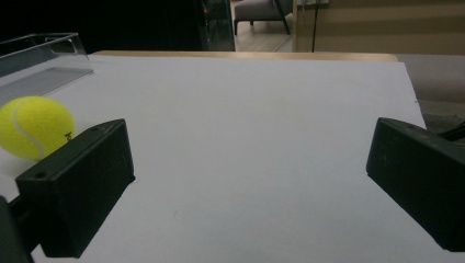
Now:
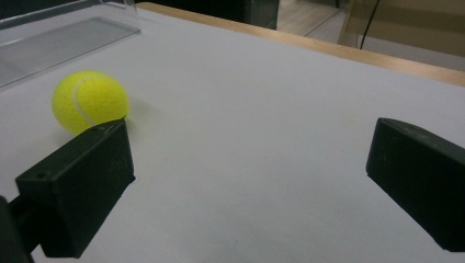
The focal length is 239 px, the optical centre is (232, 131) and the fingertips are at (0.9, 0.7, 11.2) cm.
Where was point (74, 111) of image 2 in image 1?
[14, 131]
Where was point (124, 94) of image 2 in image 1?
[67, 113]
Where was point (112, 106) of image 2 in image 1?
[53, 123]
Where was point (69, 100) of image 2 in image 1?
[8, 121]
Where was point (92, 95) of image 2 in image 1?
[31, 114]
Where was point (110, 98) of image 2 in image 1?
[50, 115]
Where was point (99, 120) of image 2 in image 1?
[41, 136]
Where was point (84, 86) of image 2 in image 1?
[23, 107]
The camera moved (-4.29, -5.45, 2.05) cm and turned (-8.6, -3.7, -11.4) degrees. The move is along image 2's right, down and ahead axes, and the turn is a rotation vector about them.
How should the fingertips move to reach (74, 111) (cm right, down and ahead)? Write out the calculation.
Match in image 1: (14, 131)
Lens distortion: small
With the camera's turn undone = (14, 131) rotated by (8.6, 3.7, 11.4) degrees = (43, 55)
Disparity in y = 55 - 111 = -56 px
Pixels from centre = 55 - 131 = -76 px
Depth = (focal length × move down - pixels from centre × move ahead) / disparity = (239 × (-5.45) - (-76) × 2.05) / (-56) = (-1302.55 - (-155.8)) / (-56) = -1146.75 / (-56) = 20.5 cm
Right of the camera = (x - centre x) × depth / focal length = (74 - 232) × 20.5 / 239 = -13.6 cm
Down from the camera = (y - centre y) × depth / focal length = (111 - 131) × 20.5 / 239 = -1.7 cm
Offset = (right, down, depth) - fingertips = (-13.6, -1.7, 20.5) - (0.9, 0.7, 11.2) = (-14.5, -2.4, 9.3) cm
Is that point where the fingertips would close? no
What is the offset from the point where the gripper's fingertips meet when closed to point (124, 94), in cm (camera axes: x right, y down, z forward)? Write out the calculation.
Match in image 1: (67, 113)
Lens distortion: small
With the camera's turn undone = (67, 113) rotated by (8.6, 3.7, 11.4) degrees = (94, 47)
Disparity in y = 47 - 94 = -47 px
Pixels from centre = 47 - 131 = -84 px
Depth = (focal length × move down - pixels from centre × move ahead) / disparity = (239 × (-5.45) - (-84) × 2.05) / (-47) = (-1302.55 - (-172.2)) / (-47) = -1130.35 / (-47) = 24.0 cm
Right of the camera = (x - centre x) × depth / focal length = (124 - 232) × 24.0 / 239 = -10.8 cm
Down from the camera = (y - centre y) × depth / focal length = (94 - 131) × 24.0 / 239 = -3.7 cm
Offset = (right, down, depth) - fingertips = (-10.8, -3.7, 24.0) - (0.9, 0.7, 11.2) = (-11.7, -4.4, 12.8) cm
Is that point where the fingertips would close? no
